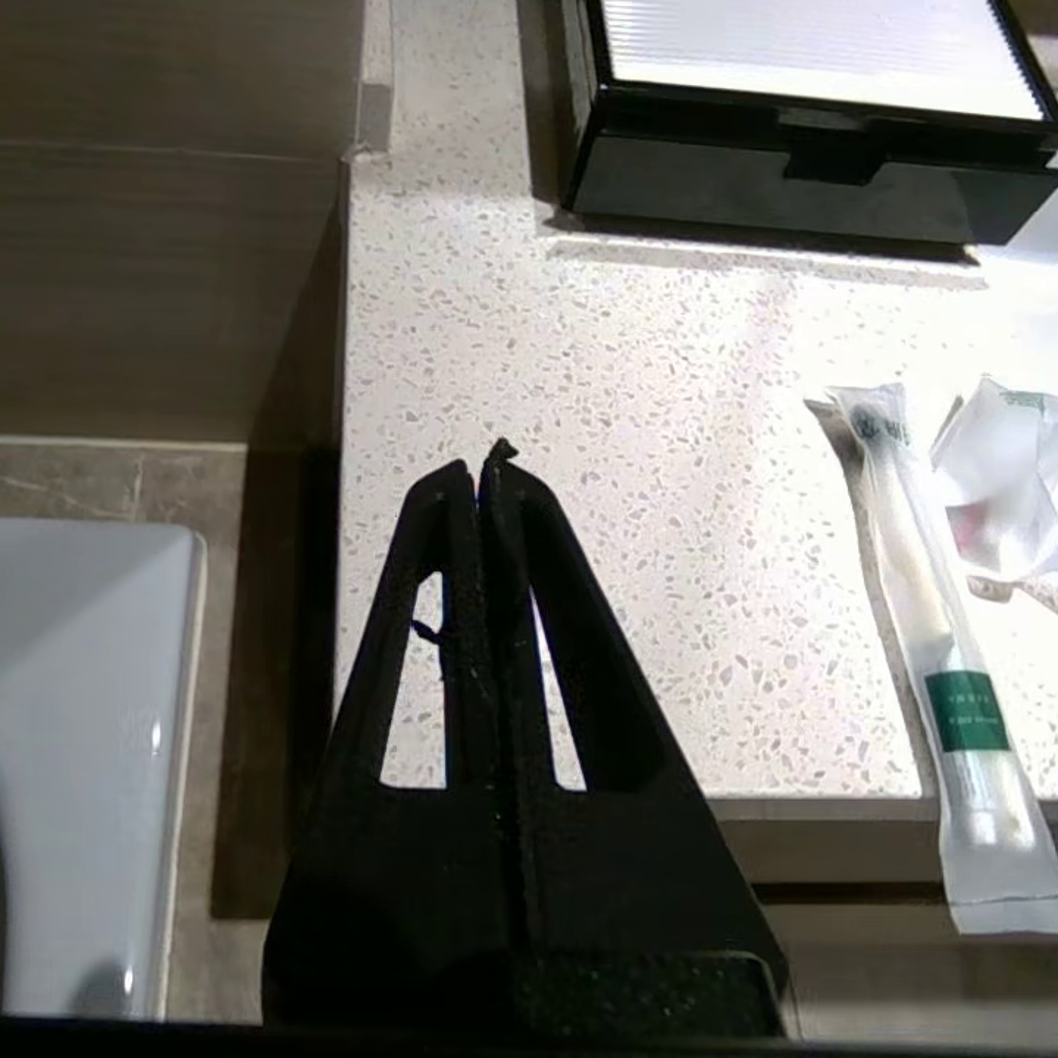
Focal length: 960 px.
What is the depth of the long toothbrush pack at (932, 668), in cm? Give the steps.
Physical size ≈ 21.1 cm
Opposite edges: (837, 390), (1024, 933)
Apparent size = √((1024 − 837)² + (933 − 390)²) = 574 px
Depth = focal length × physical size / apparent size = 960 × 21.1 / 574 = 35.3 cm
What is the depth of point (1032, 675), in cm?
35.5
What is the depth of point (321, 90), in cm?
40.5
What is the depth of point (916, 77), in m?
0.415
